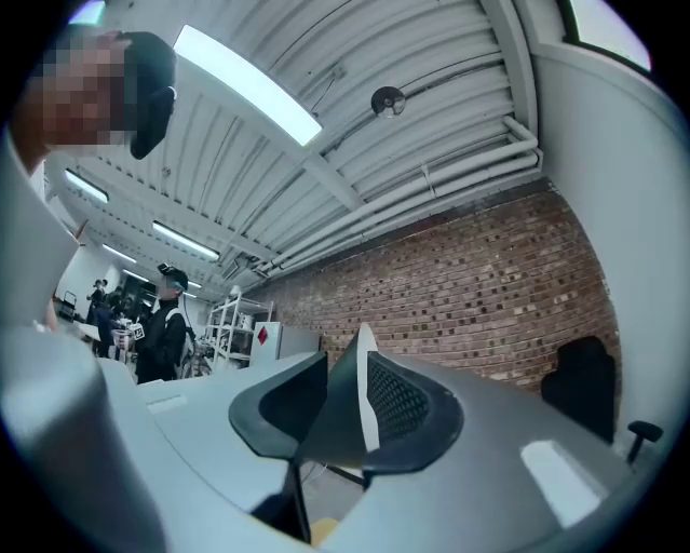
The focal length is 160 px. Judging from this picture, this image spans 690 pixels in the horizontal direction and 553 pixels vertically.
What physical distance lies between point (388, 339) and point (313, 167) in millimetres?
1666

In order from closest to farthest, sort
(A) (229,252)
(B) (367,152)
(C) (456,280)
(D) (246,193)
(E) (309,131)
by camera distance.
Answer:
(E) (309,131), (C) (456,280), (B) (367,152), (D) (246,193), (A) (229,252)

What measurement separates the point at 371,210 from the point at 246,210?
67.32 inches

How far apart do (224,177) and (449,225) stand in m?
2.461

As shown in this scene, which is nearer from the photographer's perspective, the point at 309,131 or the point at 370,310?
the point at 309,131

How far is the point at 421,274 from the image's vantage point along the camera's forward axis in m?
1.352

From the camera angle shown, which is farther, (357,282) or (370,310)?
(357,282)

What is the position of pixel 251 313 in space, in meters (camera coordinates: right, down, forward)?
(-1.832, 0.732, 2.873)

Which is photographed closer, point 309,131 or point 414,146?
point 309,131

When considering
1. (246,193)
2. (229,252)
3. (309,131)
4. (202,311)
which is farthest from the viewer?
(202,311)

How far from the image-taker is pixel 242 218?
6.871ft

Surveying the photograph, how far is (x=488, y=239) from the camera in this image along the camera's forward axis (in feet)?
3.441

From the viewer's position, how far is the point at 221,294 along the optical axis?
16.519 ft

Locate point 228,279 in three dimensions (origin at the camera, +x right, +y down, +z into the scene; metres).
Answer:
(-2.905, 0.078, 3.538)

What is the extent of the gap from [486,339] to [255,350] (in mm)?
2049

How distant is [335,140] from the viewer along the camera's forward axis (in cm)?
118.3

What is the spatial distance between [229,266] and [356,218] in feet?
9.889

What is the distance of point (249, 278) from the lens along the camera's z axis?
336.1 centimetres

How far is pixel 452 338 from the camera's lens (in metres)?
1.020

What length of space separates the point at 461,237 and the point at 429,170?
2.539ft

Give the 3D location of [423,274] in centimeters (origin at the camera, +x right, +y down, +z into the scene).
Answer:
(69.3, -1.3, 133.8)

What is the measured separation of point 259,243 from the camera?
2.698m

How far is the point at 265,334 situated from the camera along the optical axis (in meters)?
1.478
